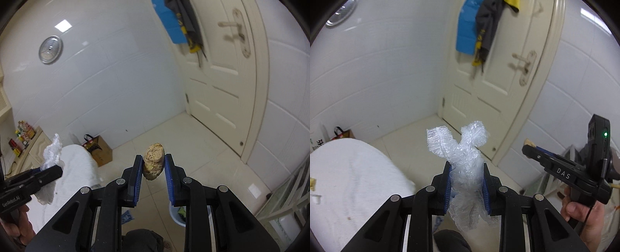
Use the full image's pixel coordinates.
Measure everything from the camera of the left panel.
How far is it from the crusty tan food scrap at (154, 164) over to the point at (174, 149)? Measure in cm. 103.6
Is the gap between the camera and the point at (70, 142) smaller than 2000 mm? yes
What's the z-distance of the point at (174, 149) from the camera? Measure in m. 1.105
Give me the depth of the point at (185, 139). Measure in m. 1.144
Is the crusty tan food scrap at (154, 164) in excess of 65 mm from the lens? yes
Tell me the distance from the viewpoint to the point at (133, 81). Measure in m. 1.086
